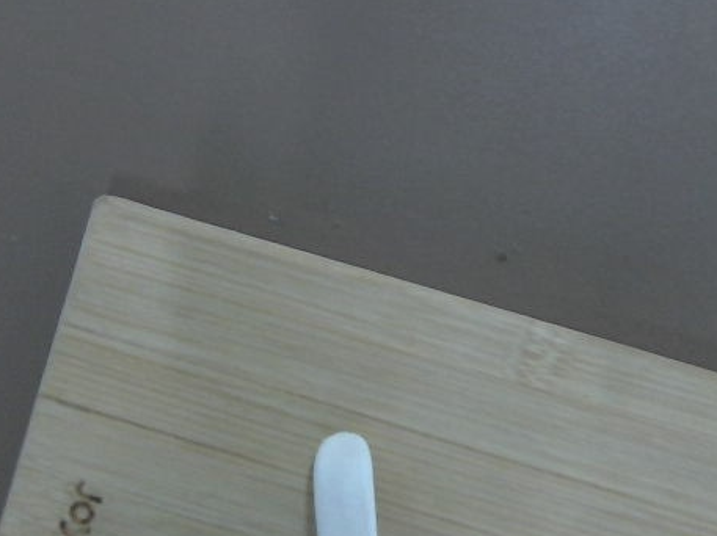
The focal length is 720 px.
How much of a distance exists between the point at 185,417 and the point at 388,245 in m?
0.083

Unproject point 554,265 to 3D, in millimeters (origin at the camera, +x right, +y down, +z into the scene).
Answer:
(64, -1, 234)

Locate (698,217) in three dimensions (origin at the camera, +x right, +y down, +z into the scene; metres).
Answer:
(0.111, -0.017, 0.230)

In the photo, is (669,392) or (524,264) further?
(524,264)

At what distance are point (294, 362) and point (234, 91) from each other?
0.306 feet

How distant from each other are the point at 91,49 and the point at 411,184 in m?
0.117

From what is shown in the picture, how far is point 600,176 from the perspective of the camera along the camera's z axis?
0.233 metres

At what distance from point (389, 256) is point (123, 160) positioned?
95 mm

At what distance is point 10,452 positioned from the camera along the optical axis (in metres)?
0.251

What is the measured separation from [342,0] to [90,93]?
0.090 meters

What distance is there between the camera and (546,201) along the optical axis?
9.25 inches

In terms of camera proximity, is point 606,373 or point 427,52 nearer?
point 606,373

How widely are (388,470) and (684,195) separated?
0.130 metres

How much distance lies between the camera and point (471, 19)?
238 mm

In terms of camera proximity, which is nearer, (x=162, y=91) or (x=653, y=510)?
(x=653, y=510)

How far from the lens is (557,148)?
0.770 feet

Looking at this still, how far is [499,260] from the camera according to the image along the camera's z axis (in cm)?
23.6

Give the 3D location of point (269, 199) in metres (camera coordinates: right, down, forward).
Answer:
(-0.030, -0.023, 0.243)

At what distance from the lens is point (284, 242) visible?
0.795 ft

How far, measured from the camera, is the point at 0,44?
0.252m

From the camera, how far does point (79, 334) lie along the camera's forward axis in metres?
0.228
